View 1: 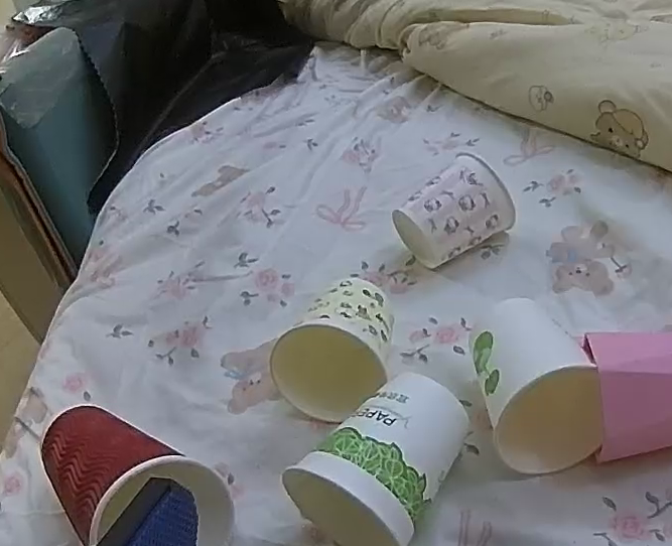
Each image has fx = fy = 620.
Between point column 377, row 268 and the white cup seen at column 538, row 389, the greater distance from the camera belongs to point column 377, row 268.
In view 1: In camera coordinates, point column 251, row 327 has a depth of 18.0 in.
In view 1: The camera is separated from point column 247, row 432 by 15.0 in.
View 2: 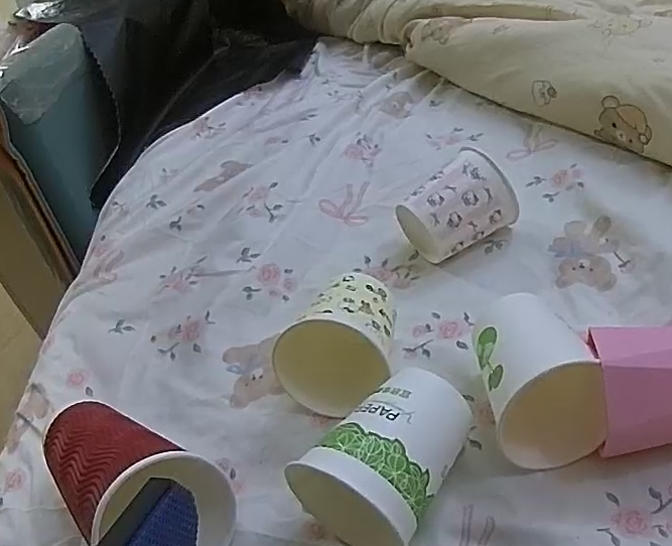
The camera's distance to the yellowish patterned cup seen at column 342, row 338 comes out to 13.4 in.
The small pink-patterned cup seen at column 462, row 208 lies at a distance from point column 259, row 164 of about 10.9 in.
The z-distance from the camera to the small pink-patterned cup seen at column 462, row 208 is 17.0 in.
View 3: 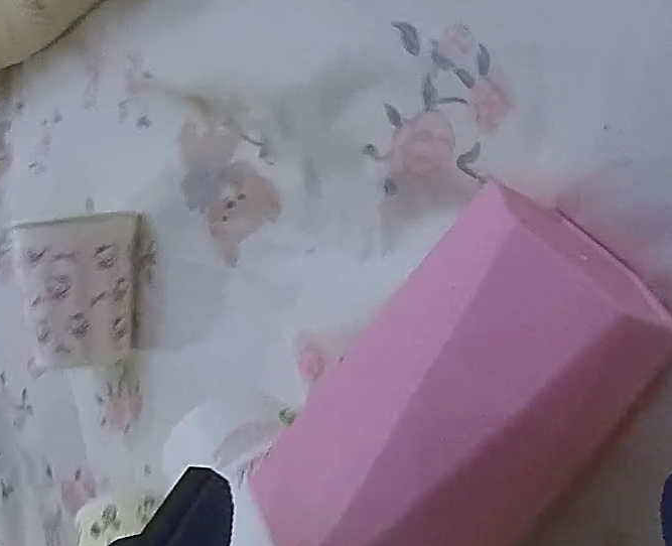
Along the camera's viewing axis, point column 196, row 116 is 10.2 in out.
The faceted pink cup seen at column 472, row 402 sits 4.4 in from the camera.
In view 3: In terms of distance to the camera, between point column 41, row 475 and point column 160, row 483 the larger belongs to point column 41, row 475.
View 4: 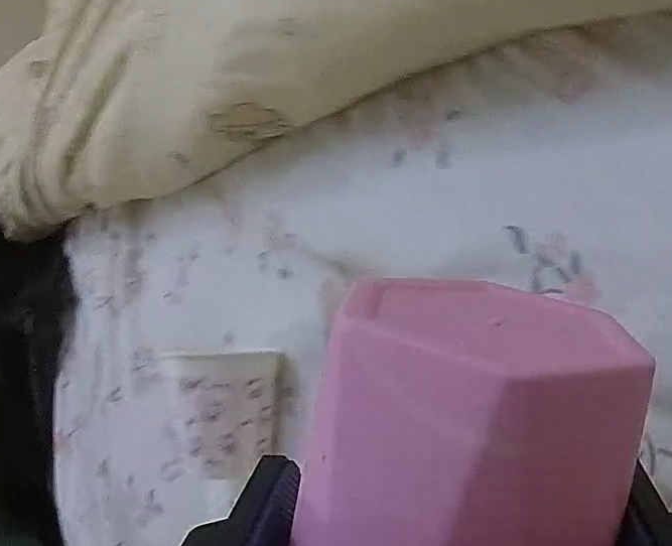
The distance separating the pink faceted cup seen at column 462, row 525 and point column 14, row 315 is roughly 41.7 in.
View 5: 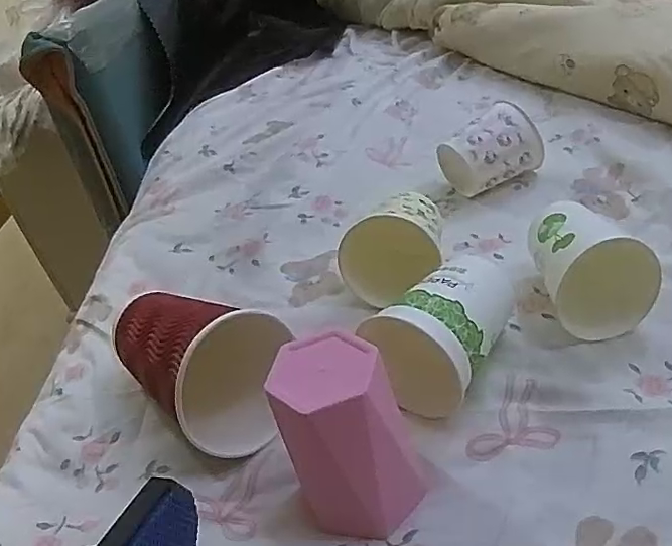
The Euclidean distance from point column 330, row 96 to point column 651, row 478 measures 23.9 in.
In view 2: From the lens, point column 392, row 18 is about 30.6 in away.
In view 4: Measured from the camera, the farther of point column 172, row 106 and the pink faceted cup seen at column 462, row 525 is point column 172, row 106.
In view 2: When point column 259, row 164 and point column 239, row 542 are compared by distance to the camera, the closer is point column 239, row 542.
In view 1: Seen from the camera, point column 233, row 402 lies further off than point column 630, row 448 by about 5.3 in.
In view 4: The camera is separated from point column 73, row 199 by 26.3 in.
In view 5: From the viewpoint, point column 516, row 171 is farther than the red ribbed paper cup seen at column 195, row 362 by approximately 7.2 in.
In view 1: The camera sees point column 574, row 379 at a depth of 10.7 in.
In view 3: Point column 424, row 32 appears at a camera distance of 6.4 in.
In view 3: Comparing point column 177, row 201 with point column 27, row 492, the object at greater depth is point column 27, row 492.
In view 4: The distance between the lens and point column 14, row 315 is 38.1 in.
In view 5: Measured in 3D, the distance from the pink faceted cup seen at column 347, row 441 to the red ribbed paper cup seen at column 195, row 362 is 4.0 in.
